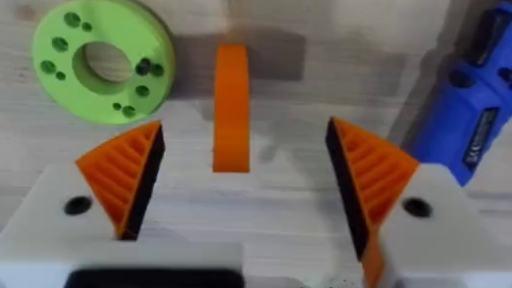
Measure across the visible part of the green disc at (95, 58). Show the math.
True span: about 8.8 cm
Endpoints: (33, 58), (174, 58)
Span in the image = 174 - 33 = 141 px
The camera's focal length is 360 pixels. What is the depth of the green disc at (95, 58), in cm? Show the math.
Depth = focal length * true span / span in the image = 360 * 8.8 / 141 = 22.5 cm
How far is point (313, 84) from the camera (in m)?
0.261
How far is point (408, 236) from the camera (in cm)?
9.6
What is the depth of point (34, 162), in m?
0.294
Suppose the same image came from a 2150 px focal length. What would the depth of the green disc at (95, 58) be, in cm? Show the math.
Depth = focal length * true span / span in the image = 2150 * 8.8 / 141 = 134.2 cm
